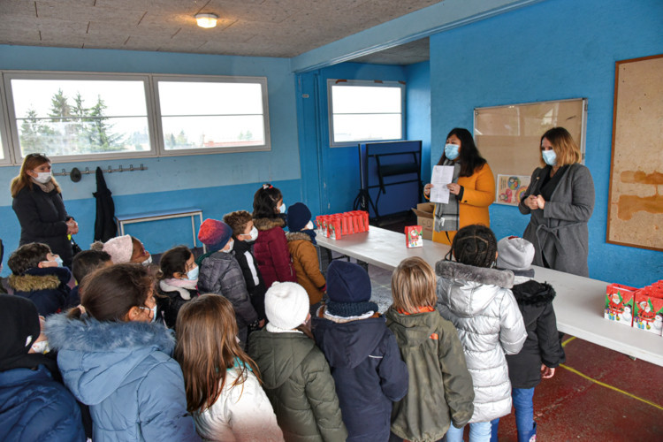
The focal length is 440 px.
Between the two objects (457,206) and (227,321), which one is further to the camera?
(457,206)

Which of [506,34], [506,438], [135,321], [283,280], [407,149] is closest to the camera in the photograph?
[135,321]

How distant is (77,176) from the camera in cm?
568

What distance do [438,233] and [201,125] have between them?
14.7ft

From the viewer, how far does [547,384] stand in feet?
8.50

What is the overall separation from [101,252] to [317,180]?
5422 mm

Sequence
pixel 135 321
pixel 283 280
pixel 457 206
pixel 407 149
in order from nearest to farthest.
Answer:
pixel 135 321
pixel 283 280
pixel 457 206
pixel 407 149

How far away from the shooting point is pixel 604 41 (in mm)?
3369

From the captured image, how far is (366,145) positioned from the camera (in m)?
7.42

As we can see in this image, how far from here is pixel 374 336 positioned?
4.94 feet

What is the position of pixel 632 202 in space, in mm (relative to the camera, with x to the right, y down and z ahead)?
(2305, -139, 3342)

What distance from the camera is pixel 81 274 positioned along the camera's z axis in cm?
220

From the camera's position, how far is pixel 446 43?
4.64 m

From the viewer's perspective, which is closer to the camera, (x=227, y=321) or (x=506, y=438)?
(x=227, y=321)

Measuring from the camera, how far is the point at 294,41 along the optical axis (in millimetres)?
5746

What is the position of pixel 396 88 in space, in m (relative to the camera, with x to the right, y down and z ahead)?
(1.27, -2.58, 8.51)

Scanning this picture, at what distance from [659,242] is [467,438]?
2.25 meters

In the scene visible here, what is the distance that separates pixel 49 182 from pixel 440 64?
3971mm

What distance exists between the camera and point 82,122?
18.9 feet

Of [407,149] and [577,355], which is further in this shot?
[407,149]

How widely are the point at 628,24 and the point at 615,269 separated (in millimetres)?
1870

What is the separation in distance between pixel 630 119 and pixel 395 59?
512cm

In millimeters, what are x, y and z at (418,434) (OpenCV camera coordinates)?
(334, 820, 1676)
